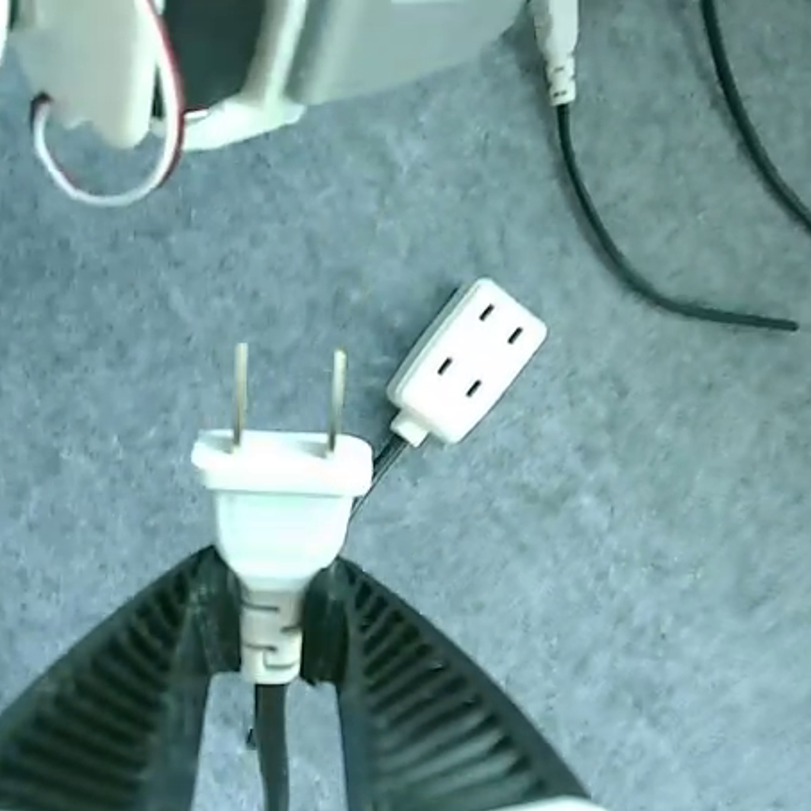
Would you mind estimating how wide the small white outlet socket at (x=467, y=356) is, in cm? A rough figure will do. Approximately 3 cm
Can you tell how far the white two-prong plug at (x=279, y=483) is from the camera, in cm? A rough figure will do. Approximately 12 cm
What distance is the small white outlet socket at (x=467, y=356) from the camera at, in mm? Approximately 254 mm
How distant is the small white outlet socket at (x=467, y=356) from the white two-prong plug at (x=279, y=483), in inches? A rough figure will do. Approximately 6 in
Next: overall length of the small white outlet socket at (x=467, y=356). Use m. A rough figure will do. Approximately 0.06 m
